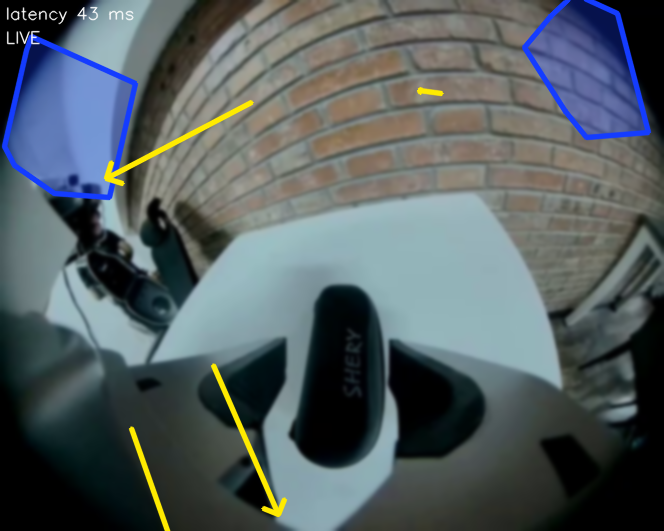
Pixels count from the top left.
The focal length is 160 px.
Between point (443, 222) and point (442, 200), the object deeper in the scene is point (442, 200).
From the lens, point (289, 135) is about 283 millimeters away.
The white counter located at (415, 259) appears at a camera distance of 223 millimeters.
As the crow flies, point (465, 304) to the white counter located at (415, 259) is 95 millimeters.
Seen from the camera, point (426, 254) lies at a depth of 219 millimeters.
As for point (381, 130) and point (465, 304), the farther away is point (381, 130).
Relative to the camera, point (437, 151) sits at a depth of 233 millimeters.
